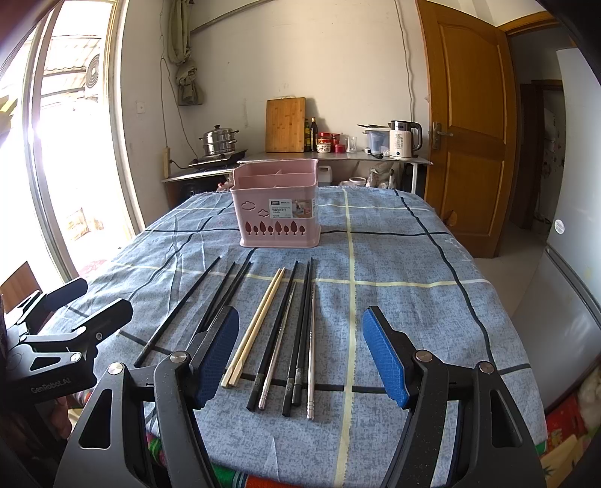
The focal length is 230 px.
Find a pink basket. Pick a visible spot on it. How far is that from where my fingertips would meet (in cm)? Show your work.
Where the fingertips would meet: at (301, 315), depth ≈ 12.9 cm
Pink basket: at (274, 195), depth ≈ 37.0 cm
Forward = object depth − fingertip depth = 37.0 − 12.9 = 24.1 cm
Right of the fingertips ≈ -4.2 cm
Down from the fingertips ≈ -12.9 cm
Total distance = √(forward² + right² + down²) = √(24.1² + (-4.2)² + (-12.9)²) = 27.7 cm
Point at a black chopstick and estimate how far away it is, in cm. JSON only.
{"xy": [259, 378], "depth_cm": 19.4}
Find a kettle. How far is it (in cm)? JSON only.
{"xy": [401, 129], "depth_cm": 111.9}
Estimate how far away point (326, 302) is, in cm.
27.9
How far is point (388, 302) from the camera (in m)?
0.272
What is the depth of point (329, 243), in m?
0.414
